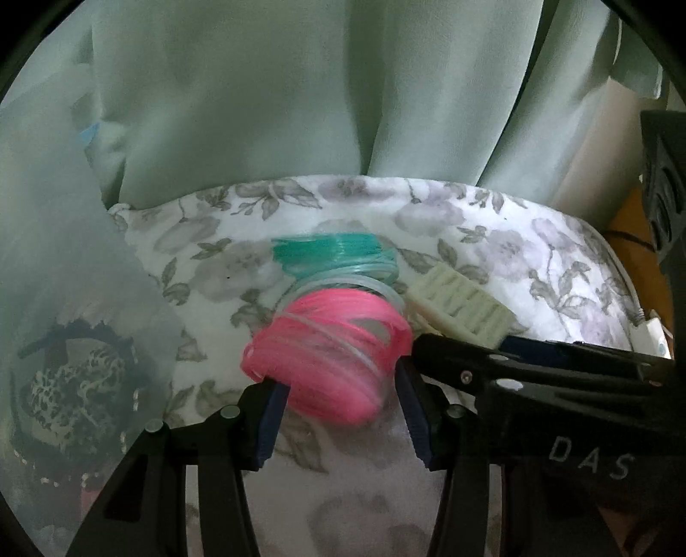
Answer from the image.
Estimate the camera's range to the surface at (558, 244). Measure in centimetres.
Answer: 19.9
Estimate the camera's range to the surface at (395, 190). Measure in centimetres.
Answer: 21.5
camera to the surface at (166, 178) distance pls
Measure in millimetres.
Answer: 205
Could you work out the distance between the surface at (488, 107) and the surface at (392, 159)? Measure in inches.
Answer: 3.7
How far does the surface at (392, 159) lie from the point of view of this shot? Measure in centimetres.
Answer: 19.7
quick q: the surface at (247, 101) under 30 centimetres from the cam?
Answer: Yep.
